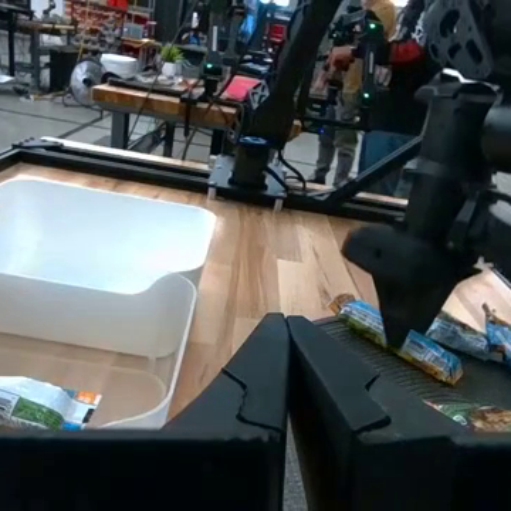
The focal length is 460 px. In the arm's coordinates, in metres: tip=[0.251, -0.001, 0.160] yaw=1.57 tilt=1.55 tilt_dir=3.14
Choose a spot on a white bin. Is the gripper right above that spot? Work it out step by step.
White bin: at (81, 247)
Spot straight below the gripper: below the picture
Offset right in the picture ~ -0.160 m
Offset up in the picture ~ 0.331 m
Picture right, in the arm's axes = (cos(yaw), sin(yaw)) = (cos(1.57), sin(1.57)) = (0.001, 1.000)
Picture up, in the arm's axes = (-sin(yaw), cos(yaw)) = (-1.000, 0.001)
Move = offset right * picture right + offset up * picture up = -0.160 * (0.001, 1.000) + 0.331 * (-1.000, 0.001) = (-0.331, -0.160) m
Goal = tip + move = (0.251, -0.001) + (-0.331, -0.160) = (-0.080, -0.161) m
Distance to move = sqrt((-0.331)**2 + (-0.160)**2) = 0.368 m
Lined up (within 0.02 m)? 0.368 >= 0.02, so no
